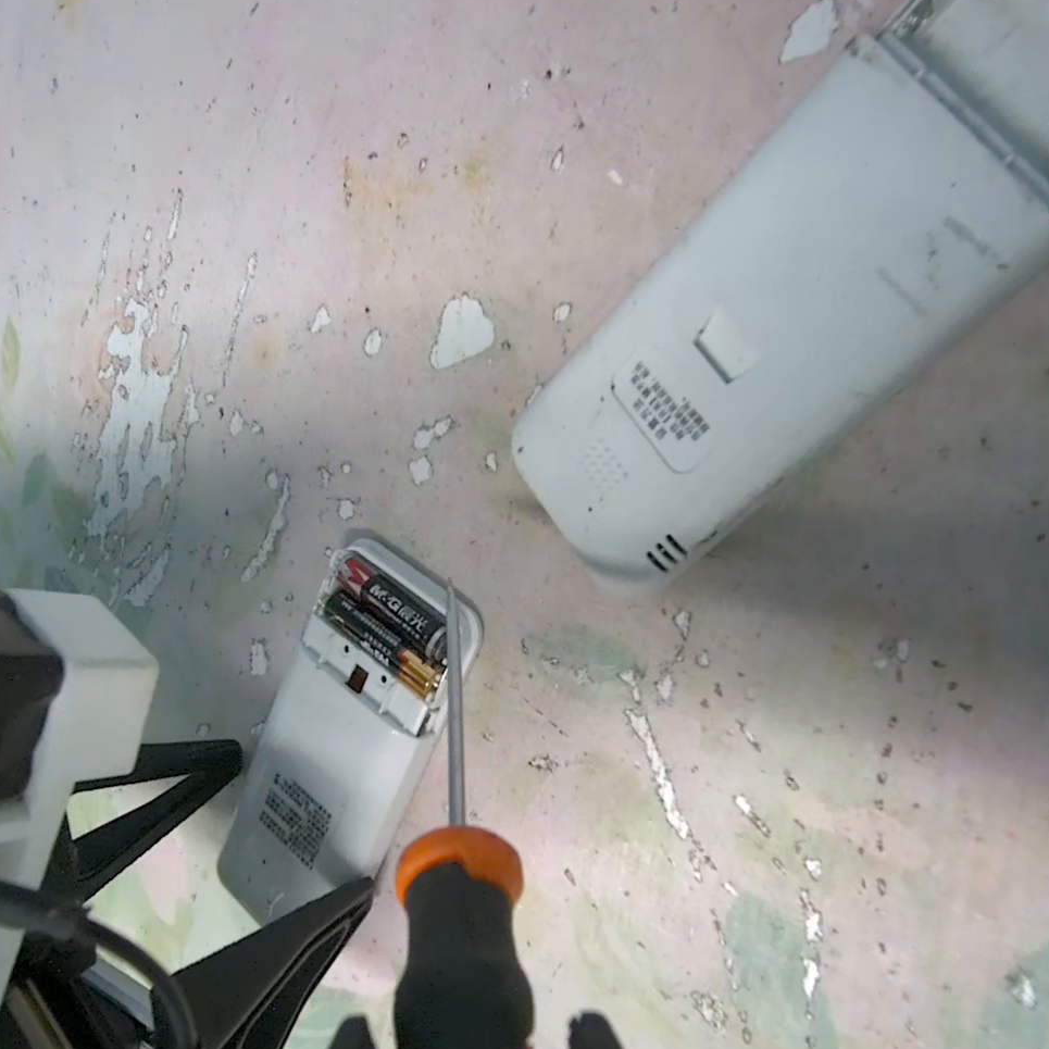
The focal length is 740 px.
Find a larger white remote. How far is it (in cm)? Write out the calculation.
Location: (815, 313)
Endpoints: (761, 147), (936, 356)
Span in pixels = √((936 - 761)² + (356 - 147)²) = 273 px
Actual span ≈ 5.4 cm
Depth = focal length · actual span / span in pixels = 740 · 5.4 / 273 = 14.6 cm
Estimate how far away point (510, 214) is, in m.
0.200
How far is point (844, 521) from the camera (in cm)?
16.4
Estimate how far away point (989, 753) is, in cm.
15.4
